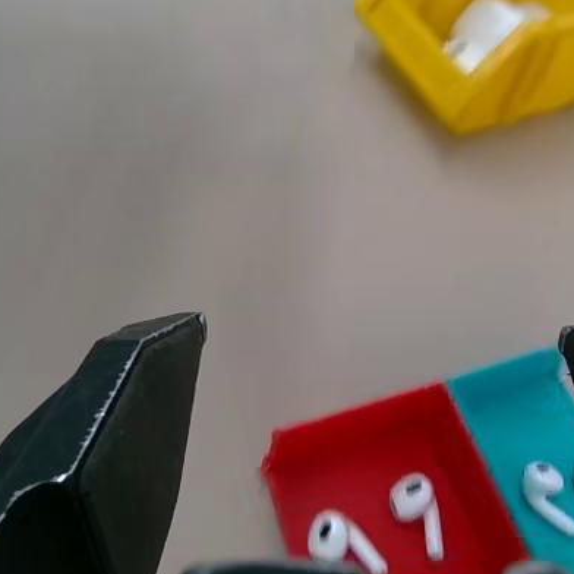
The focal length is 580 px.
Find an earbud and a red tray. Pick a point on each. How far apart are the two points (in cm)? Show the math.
Earbud: pixel (541, 482), depth ≈ 23.5 cm
Red tray: pixel (340, 463), depth ≈ 23.4 cm
Gap across the image ≈ 8.2 cm
Depth gap = 23.5 - 23.4 = 0.1 cm
Total distance = √(gap across the image² + depth gap²) = √(8.2² + 0.1²) = 8.2 cm
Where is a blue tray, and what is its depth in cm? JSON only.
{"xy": [508, 406], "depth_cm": 26.1}
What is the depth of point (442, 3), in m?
0.395
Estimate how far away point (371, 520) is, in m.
0.223
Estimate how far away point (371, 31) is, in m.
0.376
